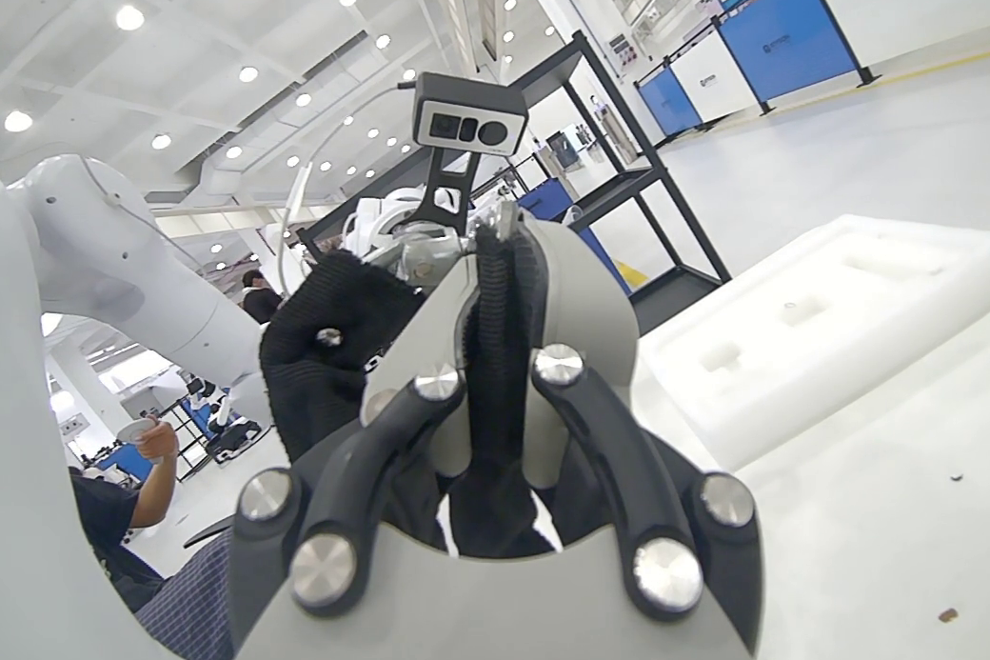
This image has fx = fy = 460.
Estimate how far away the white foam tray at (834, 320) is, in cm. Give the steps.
Real size: about 29.9 cm
Edges: (682, 412), (964, 229)
Size in pixels = sqrt((964 - 682)^2 + (412 - 229)^2) = 336 px
Distance = focal length * real size / size in pixels = 460 * 29.9 / 336 = 40.9 cm
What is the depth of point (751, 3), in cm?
370.5
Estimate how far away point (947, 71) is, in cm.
245.6
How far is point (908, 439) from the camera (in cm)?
30.4
